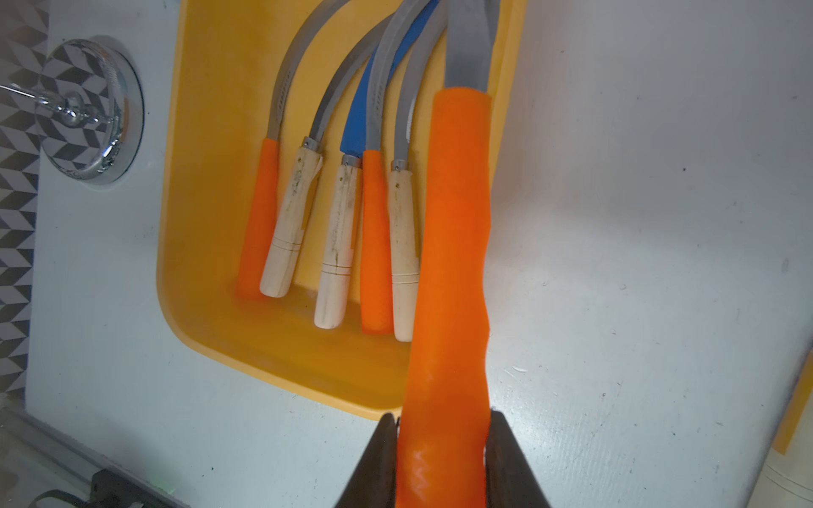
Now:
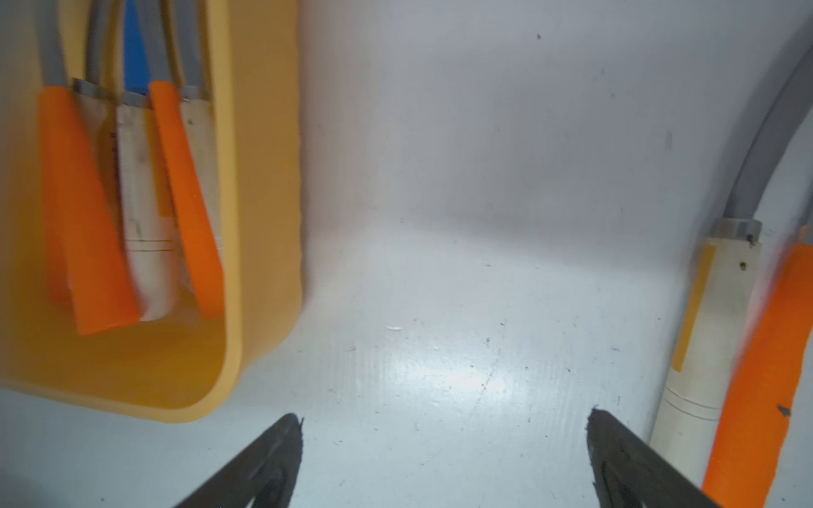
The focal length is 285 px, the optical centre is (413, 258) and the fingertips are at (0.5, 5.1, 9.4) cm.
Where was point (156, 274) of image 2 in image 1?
[339, 293]
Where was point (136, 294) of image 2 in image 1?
[324, 307]
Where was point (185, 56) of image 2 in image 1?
[398, 136]
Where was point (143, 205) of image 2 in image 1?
[343, 239]
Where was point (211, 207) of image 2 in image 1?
[396, 250]
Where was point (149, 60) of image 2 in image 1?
[367, 133]
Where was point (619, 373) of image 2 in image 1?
[720, 445]
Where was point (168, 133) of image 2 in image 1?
[370, 188]
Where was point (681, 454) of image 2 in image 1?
out of view
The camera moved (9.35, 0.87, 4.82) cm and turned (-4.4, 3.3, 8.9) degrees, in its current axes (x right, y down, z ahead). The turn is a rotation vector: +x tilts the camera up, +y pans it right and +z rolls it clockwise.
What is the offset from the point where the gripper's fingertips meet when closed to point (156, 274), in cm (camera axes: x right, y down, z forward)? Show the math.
Same point in image 1: (339, 293)
Lens distortion: small
Corrected for the turn = (339, 293) rotated by (4.4, -3.3, -8.9) degrees = (327, 284)
Parallax in x = 327 - 156 = 171 px
Pixels from centre = 327 - 413 = -86 px
Depth = (focal length * move right - pixels from centre * move ahead) / parallax = (285 * 9.35 - (-86) * 4.82) / 171 = (2664.75 - (-414.52)) / 171 = 3079.27 / 171 = 18.0 cm
Right of the camera = (x - centre x) * depth / focal length = (156 - 413) * 18.0 / 285 = -16.2 cm
Down from the camera = (y - centre y) * depth / focal length = (274 - 258) * 18.0 / 285 = 1.0 cm
Offset = (right, down, depth) - fingertips = (-16.2, 1.0, 18.0) - (0.5, 5.1, 9.4) = (-16.7, -4.1, 8.6) cm
Between the fingers? no
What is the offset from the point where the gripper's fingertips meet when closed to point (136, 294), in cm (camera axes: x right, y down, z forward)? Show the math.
Same point in image 1: (324, 307)
Lens distortion: small
Corrected for the turn = (324, 307) rotated by (4.4, -3.3, -8.9) degrees = (314, 300)
Parallax in x = 314 - 136 = 178 px
Pixels from centre = 314 - 413 = -99 px
Depth = (focal length * move right - pixels from centre * move ahead) / parallax = (285 * 9.35 - (-99) * 4.82) / 178 = (2664.75 - (-477.18)) / 178 = 3141.93 / 178 = 17.7 cm
Right of the camera = (x - centre x) * depth / focal length = (136 - 413) * 17.7 / 285 = -17.2 cm
Down from the camera = (y - centre y) * depth / focal length = (294 - 258) * 17.7 / 285 = 2.2 cm
Offset = (right, down, depth) - fingertips = (-17.2, 2.2, 17.7) - (0.5, 5.1, 9.4) = (-17.7, -2.9, 8.3) cm
Between the fingers? no
